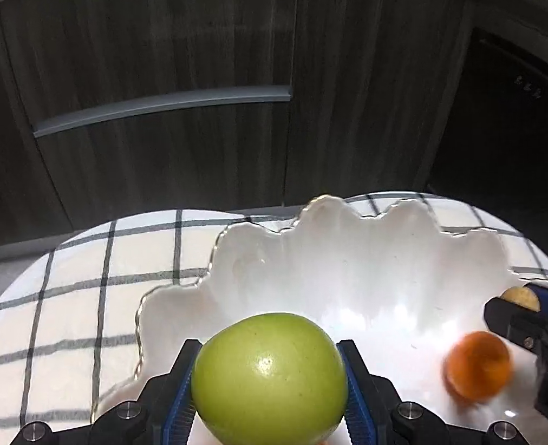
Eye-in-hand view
The actual distance between point x=295, y=249 and point x=502, y=167 is close to 61.6 cm.
Measured from the camera, point x=295, y=249 is 20.8 cm away.
The distance from the camera to point x=502, y=167 is 58.1 cm.
In this image, the depth of point x=280, y=89 is roughly 68.2 cm.
The depth of point x=246, y=249 is 19.3 cm.
The distance between the lens and point x=504, y=353 is 15.9 cm.
